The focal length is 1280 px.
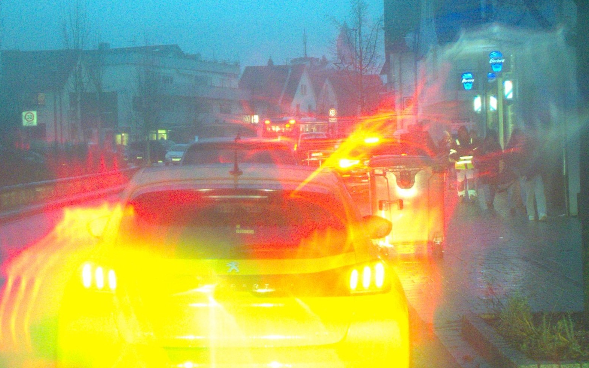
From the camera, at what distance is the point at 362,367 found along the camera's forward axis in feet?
18.7

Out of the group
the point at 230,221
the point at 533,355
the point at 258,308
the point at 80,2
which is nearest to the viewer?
the point at 258,308

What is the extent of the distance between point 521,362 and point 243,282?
3.24 m

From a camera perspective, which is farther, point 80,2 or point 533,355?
point 80,2

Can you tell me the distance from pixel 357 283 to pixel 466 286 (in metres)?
7.86

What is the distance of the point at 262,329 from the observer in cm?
567

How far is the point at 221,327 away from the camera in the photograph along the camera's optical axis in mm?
5680

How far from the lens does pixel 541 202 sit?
22.8m

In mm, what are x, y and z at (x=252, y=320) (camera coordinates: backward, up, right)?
(-5674, -599, -185)

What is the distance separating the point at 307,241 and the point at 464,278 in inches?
340

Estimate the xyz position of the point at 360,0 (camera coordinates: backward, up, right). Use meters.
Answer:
(-36.47, 5.19, 1.90)

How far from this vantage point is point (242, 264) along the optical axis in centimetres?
572

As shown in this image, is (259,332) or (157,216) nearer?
(259,332)

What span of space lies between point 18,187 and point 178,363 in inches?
916

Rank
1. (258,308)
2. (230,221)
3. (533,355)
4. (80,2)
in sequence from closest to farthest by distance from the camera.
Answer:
(258,308) → (230,221) → (533,355) → (80,2)

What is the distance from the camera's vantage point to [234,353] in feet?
18.6

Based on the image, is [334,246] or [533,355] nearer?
[334,246]

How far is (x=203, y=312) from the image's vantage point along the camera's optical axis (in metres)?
5.68

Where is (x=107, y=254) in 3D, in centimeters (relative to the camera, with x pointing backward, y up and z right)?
(-698, -38, -102)

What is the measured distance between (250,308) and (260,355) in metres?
0.21

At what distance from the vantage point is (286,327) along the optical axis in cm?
566

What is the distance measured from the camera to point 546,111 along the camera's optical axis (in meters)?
28.2

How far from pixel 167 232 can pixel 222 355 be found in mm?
602
